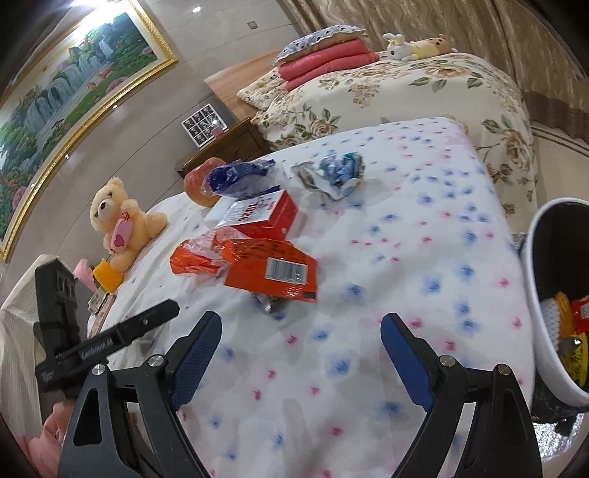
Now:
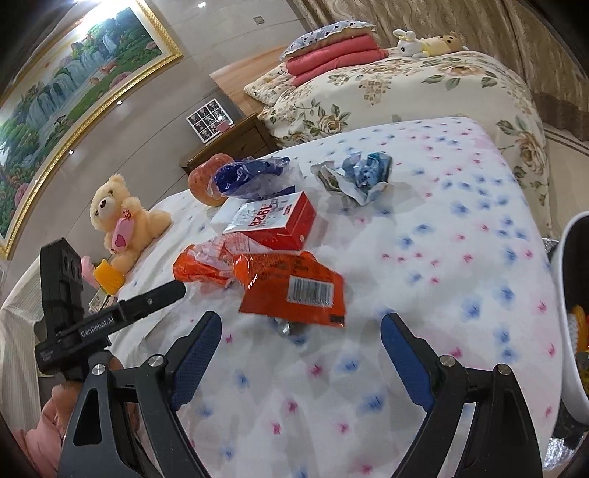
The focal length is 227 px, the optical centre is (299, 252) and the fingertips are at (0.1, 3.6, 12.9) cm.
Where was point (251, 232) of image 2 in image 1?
[239, 226]
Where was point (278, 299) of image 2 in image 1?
[257, 276]
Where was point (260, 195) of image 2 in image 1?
[248, 194]
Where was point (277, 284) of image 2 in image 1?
[256, 263]
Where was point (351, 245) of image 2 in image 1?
[325, 234]
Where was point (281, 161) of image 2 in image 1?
[267, 163]
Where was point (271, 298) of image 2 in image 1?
[252, 275]
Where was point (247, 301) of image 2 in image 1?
[231, 277]
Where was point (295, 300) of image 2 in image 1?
[272, 277]
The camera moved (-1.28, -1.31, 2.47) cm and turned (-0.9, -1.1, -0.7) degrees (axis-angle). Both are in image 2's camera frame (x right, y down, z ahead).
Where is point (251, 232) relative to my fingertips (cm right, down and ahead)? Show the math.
Same point in image 1: (239, 226)
Lens distortion: too large to triangulate
Estimated depth ≈ 20.2 cm
Right of the camera = (x - centre x) · depth / focal length = (251 - 299) · 20.2 / 227 = -4.3 cm
Down from the camera = (y - centre y) · depth / focal length = (232 - 252) · 20.2 / 227 = -1.8 cm
From the fingertips = (right, down, depth) - fingertips = (-4.3, -1.8, 20.2) - (0.1, 3.6, 12.9) = (-4.4, -5.4, 7.3) cm
Would closing now pinch that exact spot? no
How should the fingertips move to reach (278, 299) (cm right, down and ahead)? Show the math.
Same point in image 1: (257, 276)
Lens distortion: small
Without the rotation = (257, 276) rotated by (0.9, 1.1, 0.7) degrees = (261, 272)
Disparity in y = 272 - 299 = -27 px
Pixels from centre = 272 - 252 = 20 px
Depth = (focal length · move down - pixels from centre · move ahead) / disparity = (227 · (-1.31) - 20 · 2.47) / (-27) = (-297.37 - 49.4) / (-27) = -346.77 / (-27) = 12.8 cm
Right of the camera = (x - centre x) · depth / focal length = (278 - 299) · 12.8 / 227 = -1.2 cm
Down from the camera = (y - centre y) · depth / focal length = (299 - 252) · 12.8 / 227 = 2.7 cm
From the fingertips = (right, down, depth) - fingertips = (-1.2, 2.7, 12.8) - (0.1, 3.6, 12.9) = (-1.3, -0.9, -0.1) cm
Would closing now pinch that exact spot? yes
